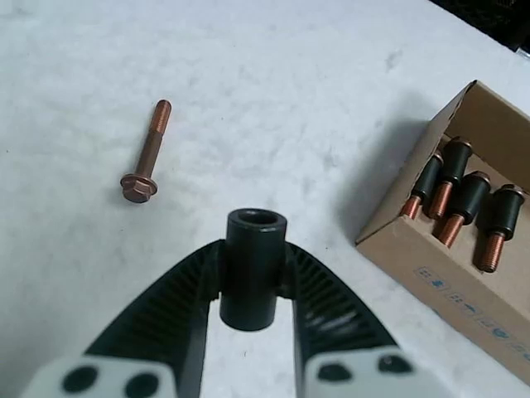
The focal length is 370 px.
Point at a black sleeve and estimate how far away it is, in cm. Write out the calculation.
Position in the image: (255, 266)
Edge pixels: (225, 267), (283, 273)
Span in pixels = sqrt((283 - 225)^2 + (273 - 267)^2) = 58 px
Physical span: about 2.0 cm
Depth = focal length * physical span / span in pixels = 370 * 2.0 / 58 = 12.8 cm
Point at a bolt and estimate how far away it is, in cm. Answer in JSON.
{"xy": [146, 154], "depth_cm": 23.1}
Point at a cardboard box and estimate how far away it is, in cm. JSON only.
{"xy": [464, 273], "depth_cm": 19.2}
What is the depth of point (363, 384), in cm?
7.3
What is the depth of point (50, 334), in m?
0.189
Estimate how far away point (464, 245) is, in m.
0.258
